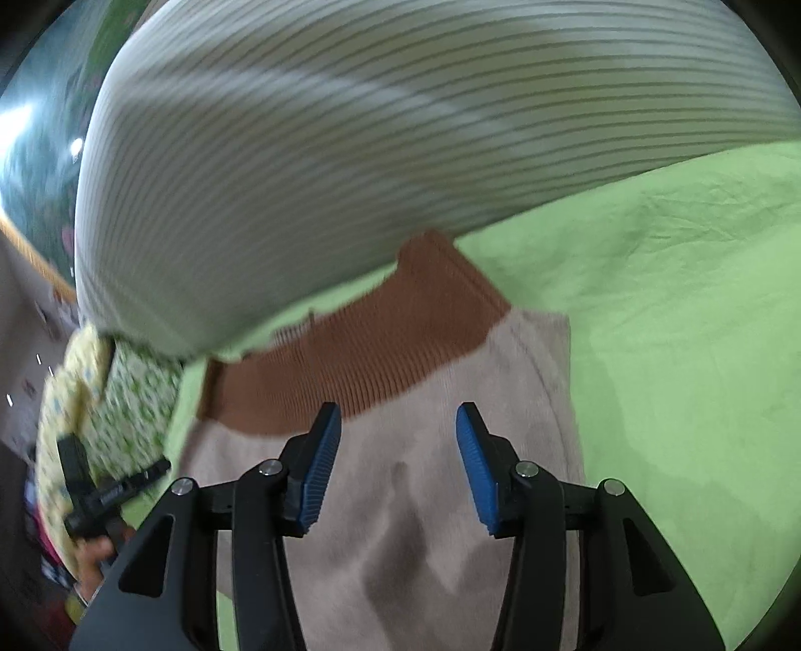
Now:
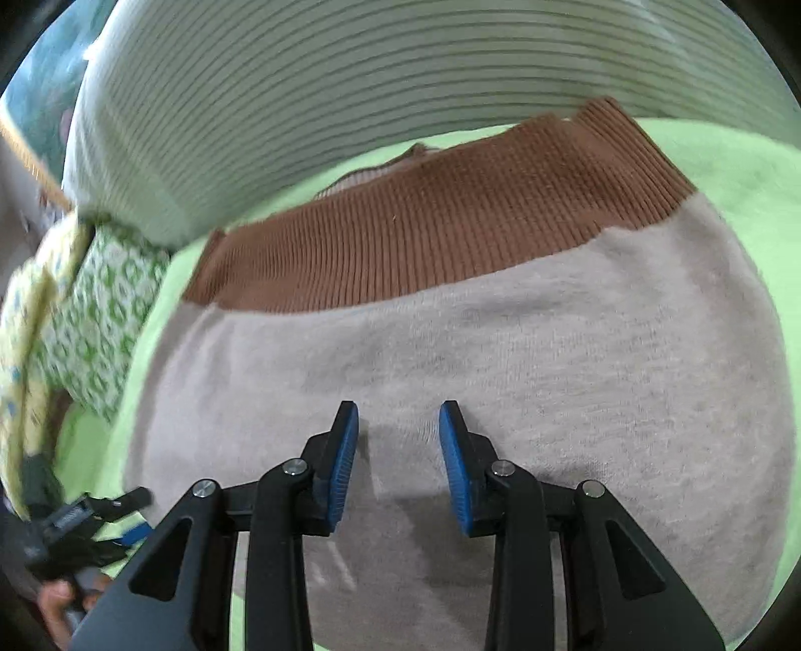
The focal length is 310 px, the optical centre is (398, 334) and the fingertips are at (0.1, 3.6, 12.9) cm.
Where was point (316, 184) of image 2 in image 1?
[265, 329]
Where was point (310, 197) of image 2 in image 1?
[264, 340]
